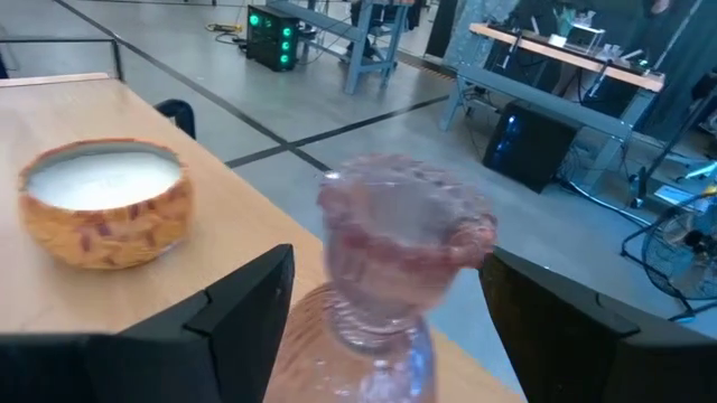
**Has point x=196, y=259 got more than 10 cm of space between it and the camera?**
Yes.

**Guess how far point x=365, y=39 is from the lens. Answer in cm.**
Approx. 300.6 cm.

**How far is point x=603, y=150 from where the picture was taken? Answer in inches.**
Approx. 92.0 in.

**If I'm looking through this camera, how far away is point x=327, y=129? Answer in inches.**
Approx. 100.5 in.

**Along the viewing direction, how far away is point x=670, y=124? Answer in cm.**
Approx. 341.9 cm.

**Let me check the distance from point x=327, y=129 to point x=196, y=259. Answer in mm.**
Approx. 2440 mm.

